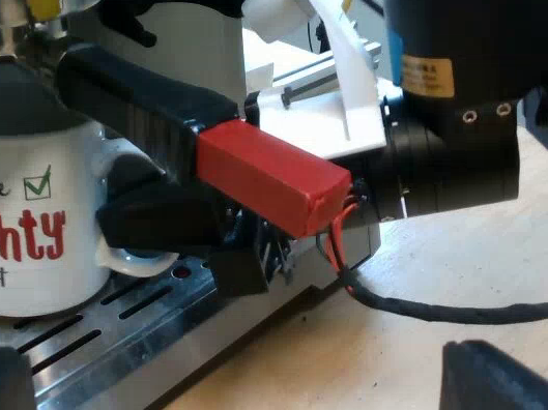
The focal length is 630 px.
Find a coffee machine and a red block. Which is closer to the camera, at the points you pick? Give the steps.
Coffee machine: pixel (185, 50), depth ≈ 39.2 cm
Red block: pixel (274, 179), depth ≈ 17.9 cm
Compare the depths: 17.9 < 39.2
Closer to the camera: red block
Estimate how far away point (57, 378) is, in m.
0.292
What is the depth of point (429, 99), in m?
0.251
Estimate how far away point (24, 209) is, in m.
0.276
